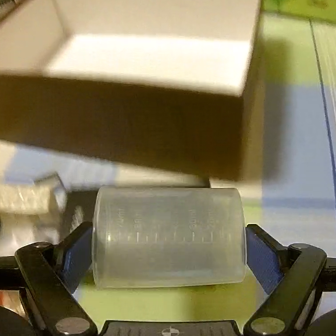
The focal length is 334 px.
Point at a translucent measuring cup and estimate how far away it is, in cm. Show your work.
Location: (170, 236)
Opposite edges: (92, 237), (244, 237)
Apparent size = 244 − 92 = 152 px
Actual size ≈ 6.2 cm
Depth = focal length × actual size ÷ apparent size = 334 × 6.2 ÷ 152 = 13.6 cm
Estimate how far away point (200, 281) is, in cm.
12.8
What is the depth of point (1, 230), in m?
0.293
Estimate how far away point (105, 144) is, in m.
0.325
